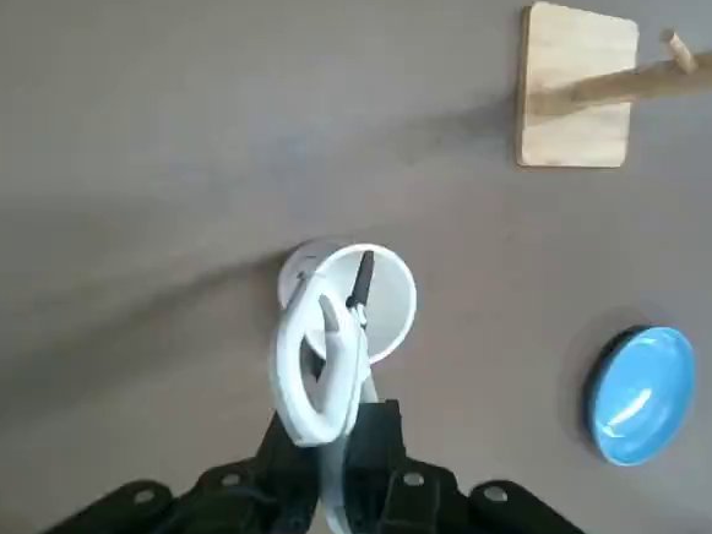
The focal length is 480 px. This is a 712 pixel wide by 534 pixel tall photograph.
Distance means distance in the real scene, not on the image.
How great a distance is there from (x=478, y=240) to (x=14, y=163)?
404 mm

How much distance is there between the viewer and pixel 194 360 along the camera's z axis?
1.322 ft

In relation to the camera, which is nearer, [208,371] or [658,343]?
[208,371]

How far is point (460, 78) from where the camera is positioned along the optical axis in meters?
0.460

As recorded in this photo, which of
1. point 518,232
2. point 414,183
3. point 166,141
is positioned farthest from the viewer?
point 518,232

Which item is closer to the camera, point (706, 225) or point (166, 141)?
point (166, 141)

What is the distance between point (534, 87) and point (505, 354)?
0.292 meters

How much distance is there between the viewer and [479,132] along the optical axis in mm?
478

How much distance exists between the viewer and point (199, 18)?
363mm

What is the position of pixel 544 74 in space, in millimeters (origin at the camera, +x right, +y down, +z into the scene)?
(195, -200, 485)

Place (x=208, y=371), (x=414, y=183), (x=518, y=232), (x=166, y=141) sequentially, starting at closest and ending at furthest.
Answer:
(x=166, y=141) → (x=208, y=371) → (x=414, y=183) → (x=518, y=232)

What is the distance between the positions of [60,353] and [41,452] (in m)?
0.080

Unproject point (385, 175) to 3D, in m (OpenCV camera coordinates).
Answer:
(0.028, -0.085, 0.445)

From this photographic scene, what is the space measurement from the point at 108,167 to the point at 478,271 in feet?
1.173

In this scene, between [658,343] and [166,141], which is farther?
[658,343]

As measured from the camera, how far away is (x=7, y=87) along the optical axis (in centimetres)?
32.5

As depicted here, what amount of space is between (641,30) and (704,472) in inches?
27.40

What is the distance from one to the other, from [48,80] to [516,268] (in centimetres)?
45.7

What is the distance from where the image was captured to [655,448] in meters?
0.649

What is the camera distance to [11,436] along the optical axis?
358 millimetres

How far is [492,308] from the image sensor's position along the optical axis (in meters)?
0.522

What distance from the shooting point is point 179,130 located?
0.370 m

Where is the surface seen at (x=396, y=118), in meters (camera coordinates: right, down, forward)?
(0.038, -0.138, 0.440)
